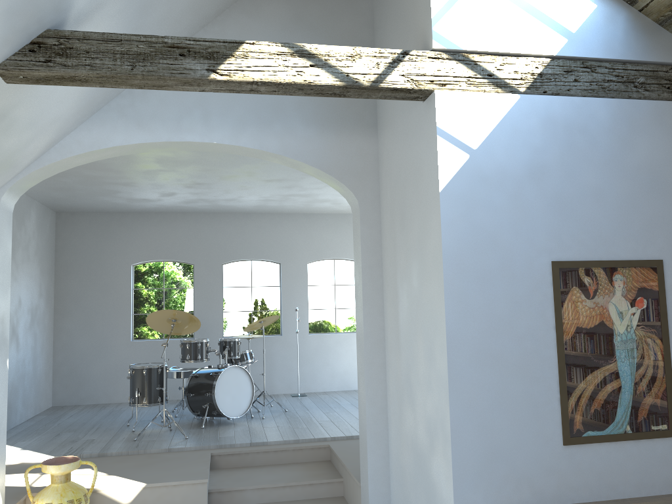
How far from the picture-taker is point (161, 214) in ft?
30.4

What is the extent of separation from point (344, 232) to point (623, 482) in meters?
6.84

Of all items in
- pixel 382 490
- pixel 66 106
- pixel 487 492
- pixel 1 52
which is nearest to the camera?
pixel 1 52

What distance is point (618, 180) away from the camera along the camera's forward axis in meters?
3.54

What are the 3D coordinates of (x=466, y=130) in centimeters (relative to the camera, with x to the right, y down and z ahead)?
(76, -70, 338)

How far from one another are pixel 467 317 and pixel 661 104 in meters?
1.88

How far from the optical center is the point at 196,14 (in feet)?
13.7

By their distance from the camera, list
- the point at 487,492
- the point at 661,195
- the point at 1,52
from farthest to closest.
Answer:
1. the point at 661,195
2. the point at 487,492
3. the point at 1,52

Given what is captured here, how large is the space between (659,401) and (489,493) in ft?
3.86

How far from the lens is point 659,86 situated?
12.1 feet

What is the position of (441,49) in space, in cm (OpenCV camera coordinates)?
(62, -119, 342)

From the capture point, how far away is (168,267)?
932 cm

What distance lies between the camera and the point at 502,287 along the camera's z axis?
333 centimetres

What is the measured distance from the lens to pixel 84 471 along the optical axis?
5.14 m

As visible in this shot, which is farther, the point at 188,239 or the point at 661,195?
the point at 188,239

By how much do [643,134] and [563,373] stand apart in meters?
1.57

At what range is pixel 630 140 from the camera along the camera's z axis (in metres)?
3.58

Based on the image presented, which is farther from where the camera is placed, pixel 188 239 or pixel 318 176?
pixel 188 239

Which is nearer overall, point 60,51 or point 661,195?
point 60,51

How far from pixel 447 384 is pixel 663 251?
160 centimetres

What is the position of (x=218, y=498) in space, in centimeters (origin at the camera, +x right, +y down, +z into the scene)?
(-102, 214, 506)

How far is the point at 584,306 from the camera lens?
134 inches

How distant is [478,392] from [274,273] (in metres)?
6.65
